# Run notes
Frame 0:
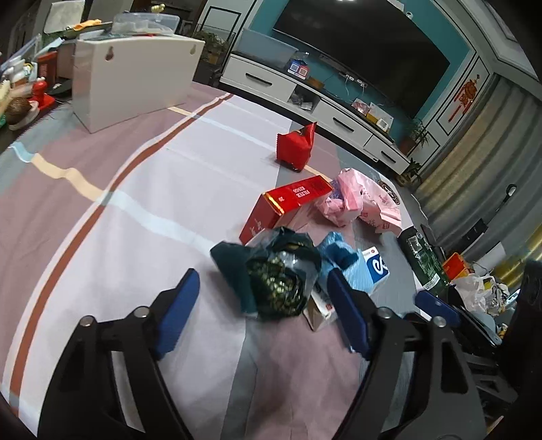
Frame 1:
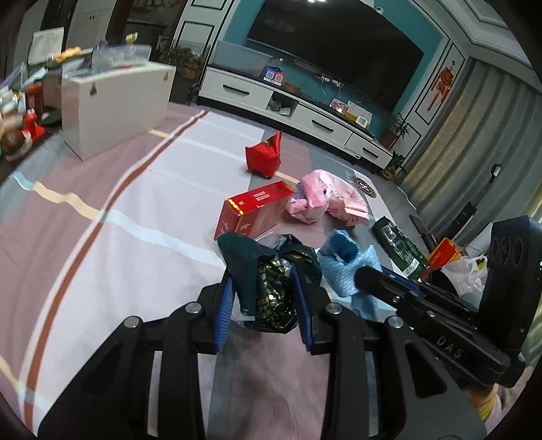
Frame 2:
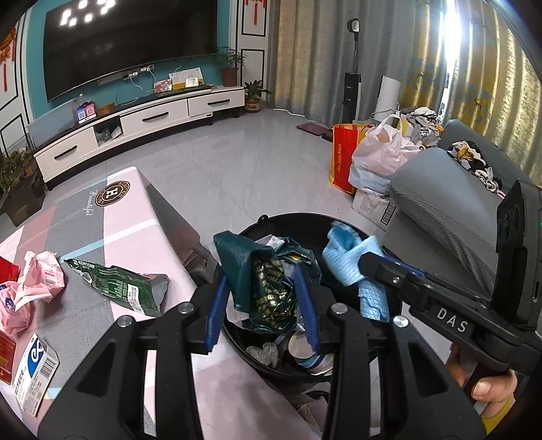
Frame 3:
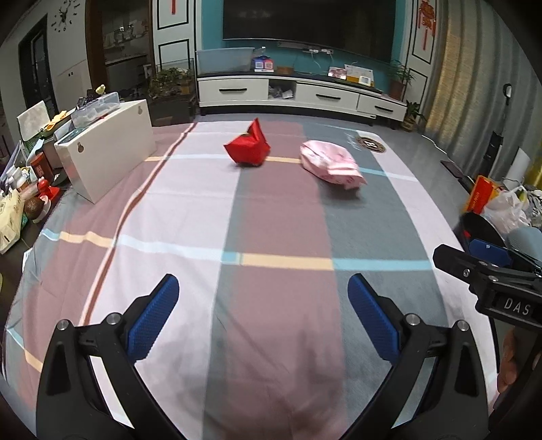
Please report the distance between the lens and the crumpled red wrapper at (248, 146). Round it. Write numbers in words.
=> thirty-one centimetres
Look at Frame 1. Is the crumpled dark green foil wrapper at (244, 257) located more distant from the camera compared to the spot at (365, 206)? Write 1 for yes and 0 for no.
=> 0
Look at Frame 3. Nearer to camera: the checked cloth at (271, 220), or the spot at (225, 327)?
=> the spot at (225, 327)
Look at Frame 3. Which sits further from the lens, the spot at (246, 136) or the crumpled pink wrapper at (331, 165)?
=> the spot at (246, 136)
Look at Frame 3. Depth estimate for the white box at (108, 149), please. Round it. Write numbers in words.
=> twenty-seven centimetres
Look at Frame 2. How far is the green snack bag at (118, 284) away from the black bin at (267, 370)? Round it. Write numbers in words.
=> seventeen centimetres
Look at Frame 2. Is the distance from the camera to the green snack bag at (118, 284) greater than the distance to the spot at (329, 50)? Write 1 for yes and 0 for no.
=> 0
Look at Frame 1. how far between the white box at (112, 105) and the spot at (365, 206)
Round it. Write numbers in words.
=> thirty-nine centimetres
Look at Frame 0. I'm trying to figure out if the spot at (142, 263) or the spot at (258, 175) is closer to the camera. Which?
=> the spot at (142, 263)
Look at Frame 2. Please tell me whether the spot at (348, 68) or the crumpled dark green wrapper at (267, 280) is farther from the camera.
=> the spot at (348, 68)
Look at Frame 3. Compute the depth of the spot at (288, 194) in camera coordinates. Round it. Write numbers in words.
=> thirty centimetres
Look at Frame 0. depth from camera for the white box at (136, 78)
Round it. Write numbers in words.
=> eighteen centimetres
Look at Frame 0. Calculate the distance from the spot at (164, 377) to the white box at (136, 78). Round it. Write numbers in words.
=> thirty-one centimetres
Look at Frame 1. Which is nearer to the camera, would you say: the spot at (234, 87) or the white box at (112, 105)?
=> the white box at (112, 105)
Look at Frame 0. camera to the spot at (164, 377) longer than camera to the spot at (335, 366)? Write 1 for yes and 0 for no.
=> 0
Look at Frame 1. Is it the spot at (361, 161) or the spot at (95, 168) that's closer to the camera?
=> the spot at (95, 168)
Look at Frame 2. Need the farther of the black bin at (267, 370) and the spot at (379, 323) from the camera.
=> the black bin at (267, 370)
